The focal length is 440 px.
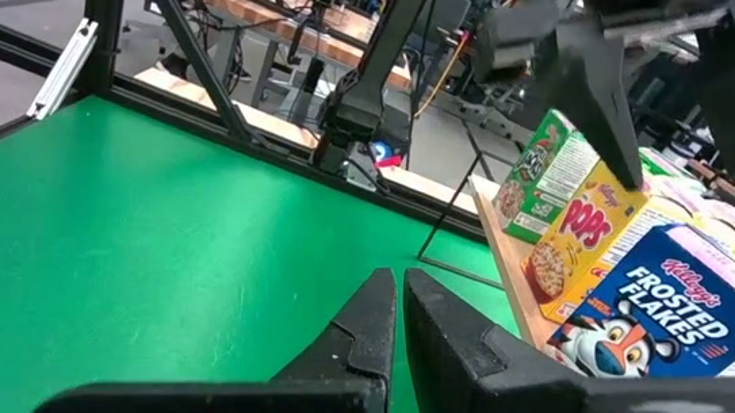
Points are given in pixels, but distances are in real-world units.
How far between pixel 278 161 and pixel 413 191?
0.238m

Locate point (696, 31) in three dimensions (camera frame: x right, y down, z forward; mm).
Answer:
(179, -95, 240)

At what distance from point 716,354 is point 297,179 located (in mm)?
565

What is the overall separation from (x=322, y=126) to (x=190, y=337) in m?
0.392

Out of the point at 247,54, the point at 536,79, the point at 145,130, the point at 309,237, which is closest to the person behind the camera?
the point at 536,79

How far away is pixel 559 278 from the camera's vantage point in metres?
0.349

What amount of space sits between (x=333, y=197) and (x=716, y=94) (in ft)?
1.685

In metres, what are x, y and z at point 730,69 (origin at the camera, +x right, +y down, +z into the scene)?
(0.185, -0.070, 0.224)

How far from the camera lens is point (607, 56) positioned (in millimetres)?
214

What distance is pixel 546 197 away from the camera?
0.432m

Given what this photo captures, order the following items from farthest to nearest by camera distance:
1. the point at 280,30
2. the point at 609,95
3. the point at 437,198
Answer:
the point at 280,30 → the point at 437,198 → the point at 609,95

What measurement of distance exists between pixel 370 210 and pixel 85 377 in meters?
0.451

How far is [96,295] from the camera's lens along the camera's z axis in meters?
0.373

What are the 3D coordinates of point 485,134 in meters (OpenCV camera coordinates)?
(1.136, -0.692, 4.270)

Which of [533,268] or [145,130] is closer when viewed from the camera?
[533,268]

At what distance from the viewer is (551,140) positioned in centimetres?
43.2

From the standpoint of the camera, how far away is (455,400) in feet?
0.212

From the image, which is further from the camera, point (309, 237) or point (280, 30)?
point (280, 30)

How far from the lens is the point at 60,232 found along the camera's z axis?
0.414 m

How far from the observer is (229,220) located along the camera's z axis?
1.751 feet

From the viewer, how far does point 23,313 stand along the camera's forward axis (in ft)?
1.100

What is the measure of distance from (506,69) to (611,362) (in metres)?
0.178

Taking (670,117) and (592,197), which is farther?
(670,117)
